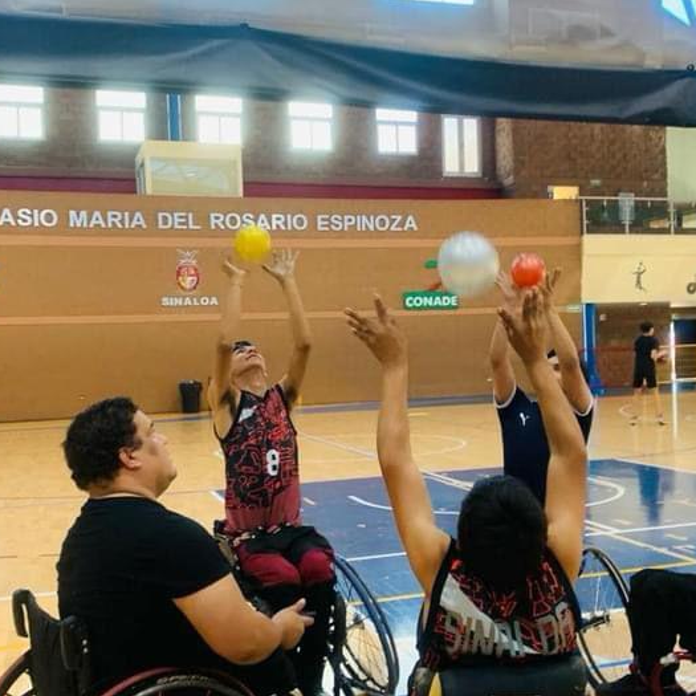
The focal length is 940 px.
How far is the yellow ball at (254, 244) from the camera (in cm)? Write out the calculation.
Edge pixels: (252, 224), (252, 264)
Physical size ~ 16.5 cm
Size in pixels = 264 - 224 = 40 px
Distance from the camera = focal length * physical size / size in pixels = 940 * 16.5 / 40 = 387.8 cm
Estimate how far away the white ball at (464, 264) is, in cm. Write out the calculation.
Edge pixels: (468, 231), (468, 297)
Physical size ~ 20.8 cm
Size in pixels = 297 - 231 = 66 px
Distance from the camera = focal length * physical size / size in pixels = 940 * 20.8 / 66 = 296.2 cm
